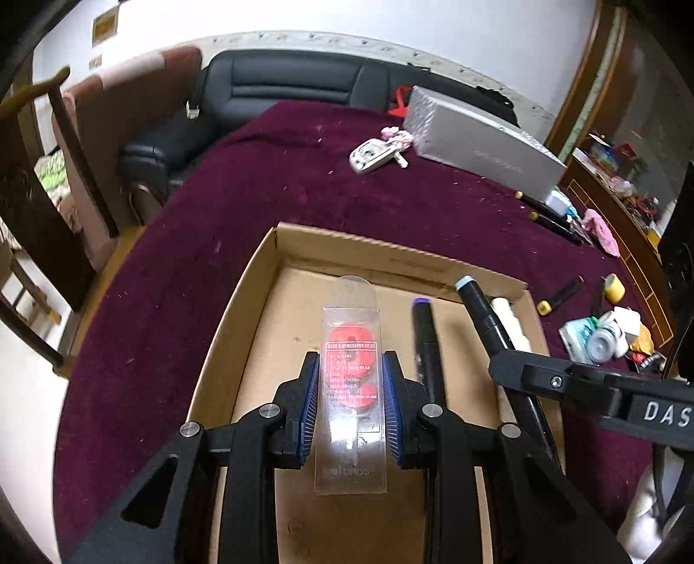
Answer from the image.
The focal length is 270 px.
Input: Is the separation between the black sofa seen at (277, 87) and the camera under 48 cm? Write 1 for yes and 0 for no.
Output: 0
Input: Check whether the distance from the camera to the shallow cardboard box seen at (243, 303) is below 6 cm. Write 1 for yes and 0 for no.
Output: 0
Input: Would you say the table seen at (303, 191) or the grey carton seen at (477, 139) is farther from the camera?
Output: The grey carton
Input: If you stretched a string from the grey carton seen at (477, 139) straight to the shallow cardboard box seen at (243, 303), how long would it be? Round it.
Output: 40 cm
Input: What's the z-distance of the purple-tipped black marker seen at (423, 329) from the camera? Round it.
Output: 17 cm
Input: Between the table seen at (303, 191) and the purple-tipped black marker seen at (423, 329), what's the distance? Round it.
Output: 18 cm
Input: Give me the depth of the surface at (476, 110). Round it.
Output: 42 cm
